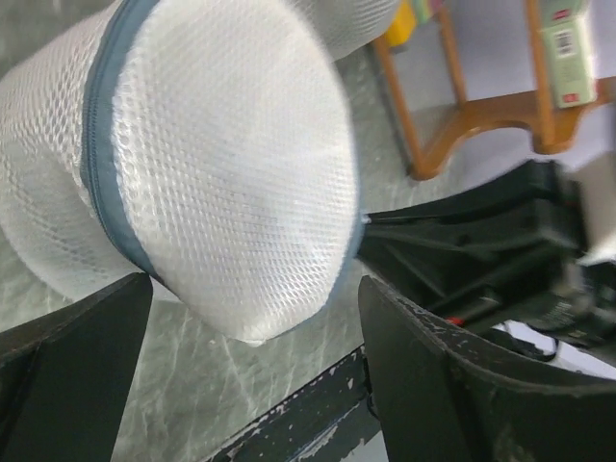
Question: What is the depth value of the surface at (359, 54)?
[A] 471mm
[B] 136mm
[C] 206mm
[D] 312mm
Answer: A

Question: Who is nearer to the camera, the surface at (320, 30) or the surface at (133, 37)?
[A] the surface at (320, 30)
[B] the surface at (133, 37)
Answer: B

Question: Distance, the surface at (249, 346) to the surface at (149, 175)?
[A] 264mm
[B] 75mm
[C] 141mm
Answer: A

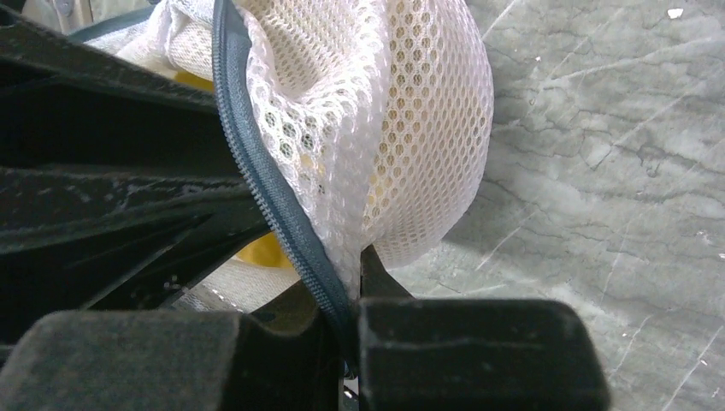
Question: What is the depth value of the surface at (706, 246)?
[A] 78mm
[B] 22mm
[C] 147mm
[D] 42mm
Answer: C

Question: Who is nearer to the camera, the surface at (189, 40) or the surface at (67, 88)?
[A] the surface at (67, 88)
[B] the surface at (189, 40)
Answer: A

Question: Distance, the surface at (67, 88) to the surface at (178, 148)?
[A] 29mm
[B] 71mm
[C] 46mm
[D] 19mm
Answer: A

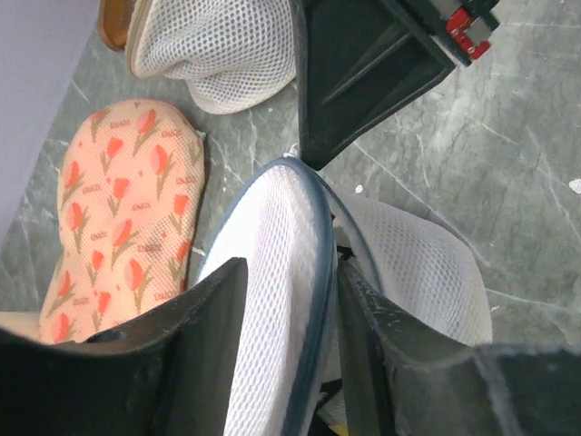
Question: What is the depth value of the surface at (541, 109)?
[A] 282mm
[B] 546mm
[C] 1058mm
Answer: A

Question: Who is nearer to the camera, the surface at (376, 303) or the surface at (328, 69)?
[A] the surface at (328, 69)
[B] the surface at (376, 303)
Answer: B

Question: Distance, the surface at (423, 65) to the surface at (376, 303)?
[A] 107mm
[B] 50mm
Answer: A

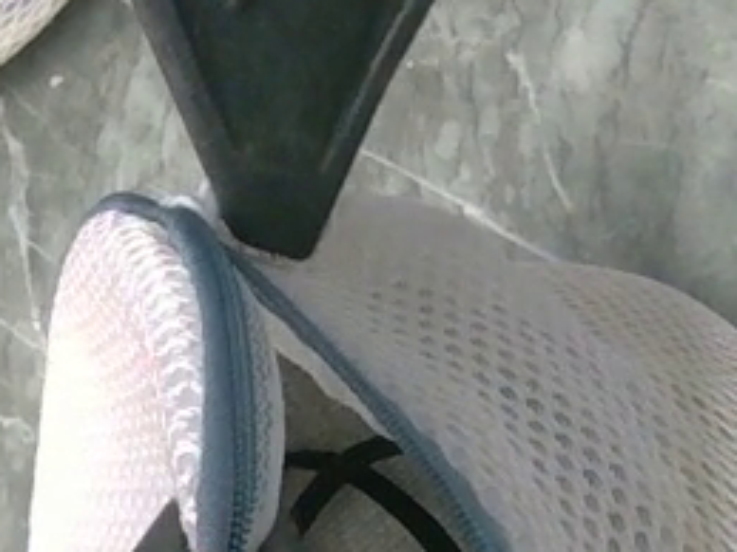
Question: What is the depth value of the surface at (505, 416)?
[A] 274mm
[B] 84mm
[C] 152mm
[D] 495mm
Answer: C

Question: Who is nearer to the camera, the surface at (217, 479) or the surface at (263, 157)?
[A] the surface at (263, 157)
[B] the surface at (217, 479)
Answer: B

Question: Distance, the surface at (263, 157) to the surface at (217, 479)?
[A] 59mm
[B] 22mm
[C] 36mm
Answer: A

